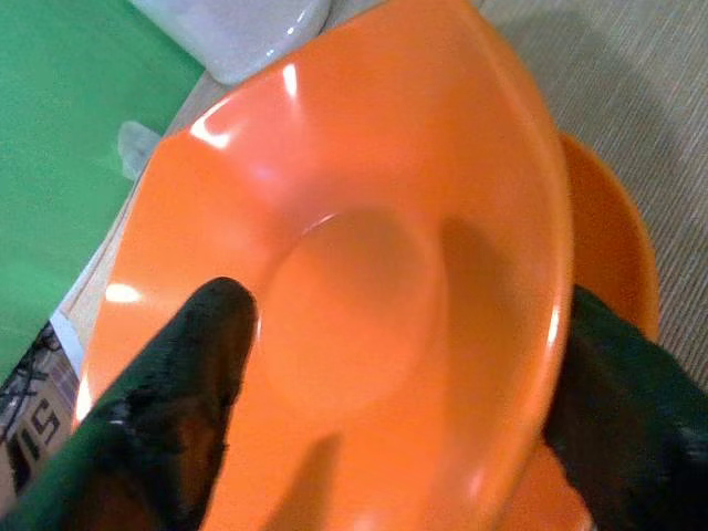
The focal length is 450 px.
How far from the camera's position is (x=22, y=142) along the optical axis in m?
0.31

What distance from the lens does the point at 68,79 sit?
1.004 ft

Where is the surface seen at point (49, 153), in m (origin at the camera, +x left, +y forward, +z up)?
(0.218, 0.318, 0.077)

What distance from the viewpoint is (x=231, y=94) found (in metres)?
0.18

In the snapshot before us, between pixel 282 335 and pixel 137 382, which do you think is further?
pixel 282 335

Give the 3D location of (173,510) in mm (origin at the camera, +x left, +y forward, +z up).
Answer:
(25, 61, -34)

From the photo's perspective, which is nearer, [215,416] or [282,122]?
[215,416]

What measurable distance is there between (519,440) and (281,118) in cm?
15.0

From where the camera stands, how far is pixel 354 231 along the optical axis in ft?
0.58

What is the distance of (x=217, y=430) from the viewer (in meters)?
0.07

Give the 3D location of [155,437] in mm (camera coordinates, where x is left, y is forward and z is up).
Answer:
(27, 60, -24)

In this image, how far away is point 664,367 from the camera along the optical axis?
65 mm

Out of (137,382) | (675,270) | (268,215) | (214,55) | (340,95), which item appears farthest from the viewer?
(214,55)

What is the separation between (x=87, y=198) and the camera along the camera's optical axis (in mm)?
344

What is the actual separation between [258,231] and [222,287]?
11.1cm

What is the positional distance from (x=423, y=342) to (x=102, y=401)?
0.308ft

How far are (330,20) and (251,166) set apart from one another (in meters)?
0.14

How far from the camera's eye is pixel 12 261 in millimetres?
335

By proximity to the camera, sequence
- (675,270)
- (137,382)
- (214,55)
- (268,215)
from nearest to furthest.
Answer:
(137,382), (675,270), (268,215), (214,55)

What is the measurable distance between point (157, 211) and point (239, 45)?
0.12 meters

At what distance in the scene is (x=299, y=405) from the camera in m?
0.16

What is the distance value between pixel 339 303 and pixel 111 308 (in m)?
0.10

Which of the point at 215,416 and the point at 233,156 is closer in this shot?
the point at 215,416
